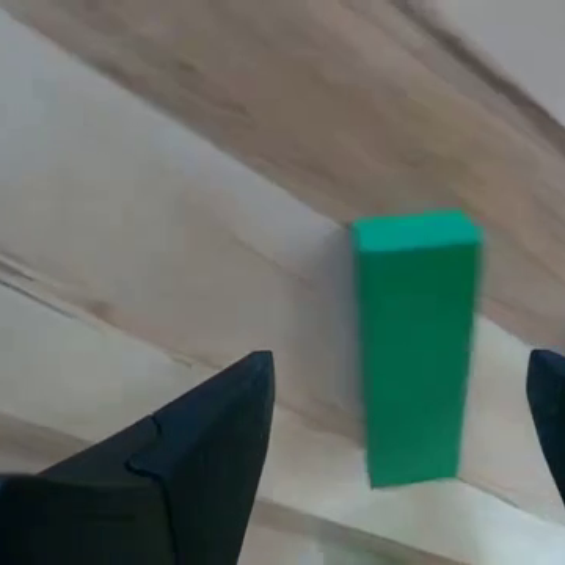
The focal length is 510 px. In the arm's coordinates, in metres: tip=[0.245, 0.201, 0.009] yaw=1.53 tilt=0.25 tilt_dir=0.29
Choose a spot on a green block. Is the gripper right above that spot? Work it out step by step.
Green block: at (415, 346)
Spot straight below the gripper: (401, 342)
Gap right in the image ≈ 0.003 m
Gap up in the image ≈ -0.001 m
Image right, in the arm's axes = (cos(yaw), sin(yaw)) = (cos(1.53), sin(1.53)) = (0.041, 0.999)
Image up, in the arm's axes = (-sin(yaw), cos(yaw)) = (-0.999, 0.041)
Move = gap right * image right + gap up * image up = 0.003 * (0.041, 0.999) + (-0.001) * (-0.999, 0.041) = (0.001, 0.003) m
New position = tip + move = (0.245, 0.201) + (0.001, 0.003) = (0.246, 0.204) m
Length of the move = sqrt(0.001^2 + 0.003^2) = 0.003 m
Lined up (within 0.02 m)? 0.003 < 0.02, so yes
